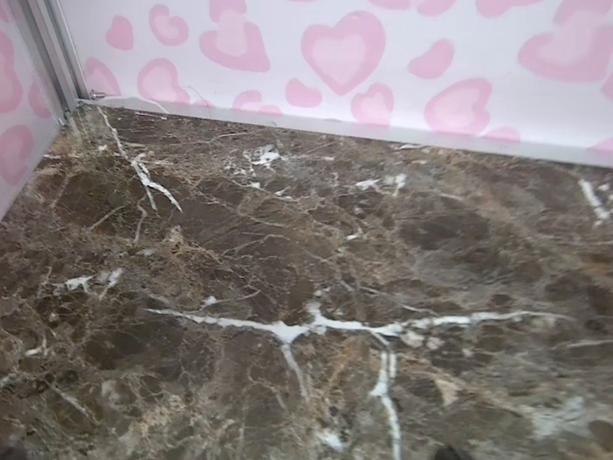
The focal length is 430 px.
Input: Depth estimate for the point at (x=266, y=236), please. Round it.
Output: 34 cm.
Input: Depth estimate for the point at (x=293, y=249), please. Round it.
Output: 34 cm.
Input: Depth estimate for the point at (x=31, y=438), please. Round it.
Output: 24 cm.
